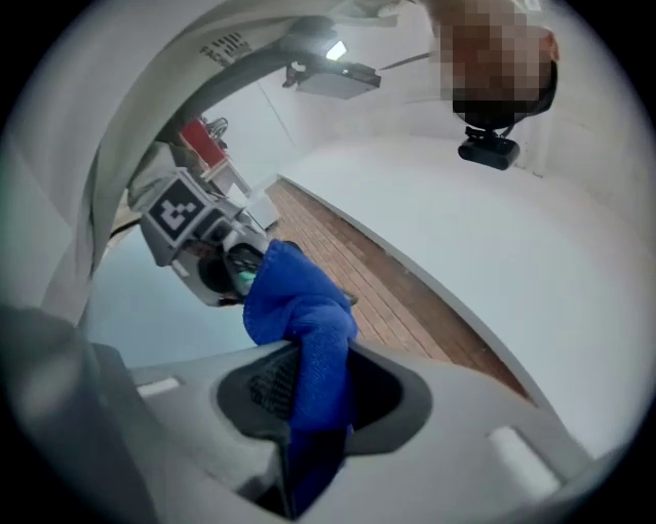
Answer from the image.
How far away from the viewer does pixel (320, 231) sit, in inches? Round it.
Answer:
50 in
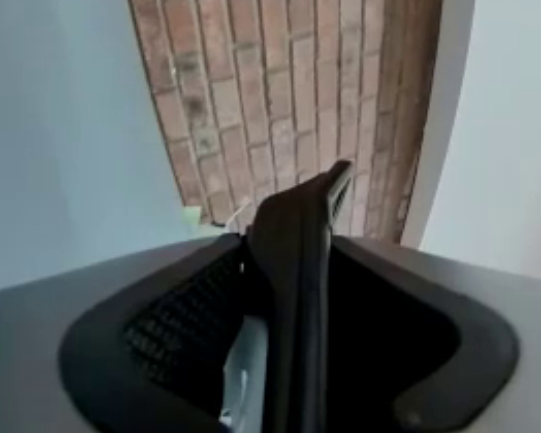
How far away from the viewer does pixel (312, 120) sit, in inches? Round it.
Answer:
28 in
